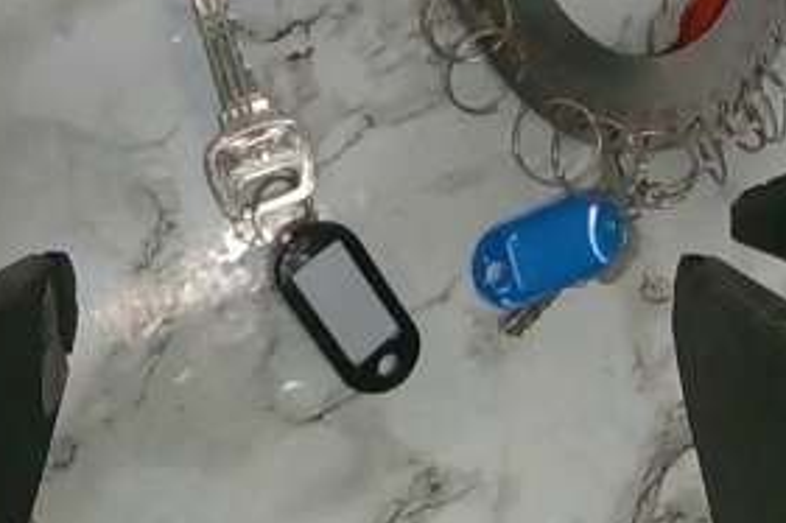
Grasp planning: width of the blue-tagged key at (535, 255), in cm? 2.1 centimetres.
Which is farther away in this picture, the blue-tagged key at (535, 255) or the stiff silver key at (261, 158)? The blue-tagged key.
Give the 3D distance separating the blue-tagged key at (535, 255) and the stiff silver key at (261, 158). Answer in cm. 8.2 centimetres.
